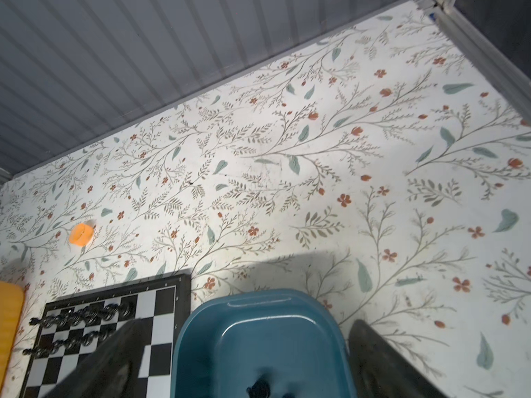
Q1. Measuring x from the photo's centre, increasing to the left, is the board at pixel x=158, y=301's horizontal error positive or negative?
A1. positive

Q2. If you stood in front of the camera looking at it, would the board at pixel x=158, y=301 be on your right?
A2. yes

